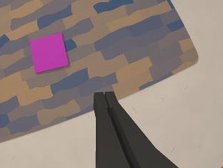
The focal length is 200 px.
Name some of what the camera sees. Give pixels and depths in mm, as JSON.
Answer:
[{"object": "tile", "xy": [49, 53], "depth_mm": 298}]

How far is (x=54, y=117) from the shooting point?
296 millimetres

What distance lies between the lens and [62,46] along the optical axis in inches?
11.84

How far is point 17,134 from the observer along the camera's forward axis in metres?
0.29

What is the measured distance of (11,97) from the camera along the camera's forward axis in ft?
0.96

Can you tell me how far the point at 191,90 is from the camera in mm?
319

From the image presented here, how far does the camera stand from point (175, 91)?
1.038 feet

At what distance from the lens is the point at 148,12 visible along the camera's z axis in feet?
1.05

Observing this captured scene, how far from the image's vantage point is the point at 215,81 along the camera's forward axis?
1.064 ft
